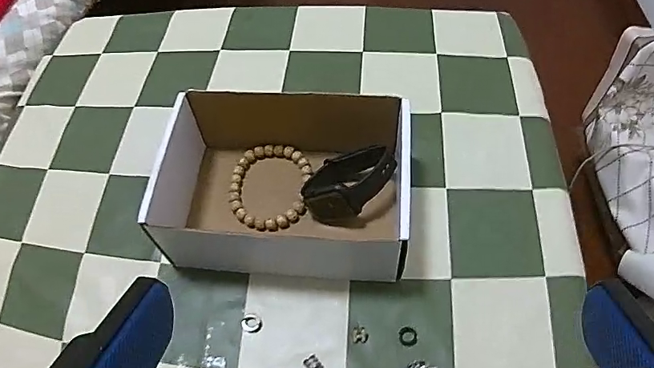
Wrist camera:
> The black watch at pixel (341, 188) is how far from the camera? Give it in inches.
14.2
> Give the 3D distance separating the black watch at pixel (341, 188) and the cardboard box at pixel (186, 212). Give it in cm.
13.6
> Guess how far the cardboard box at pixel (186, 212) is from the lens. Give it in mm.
384
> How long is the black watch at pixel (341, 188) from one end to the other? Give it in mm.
78
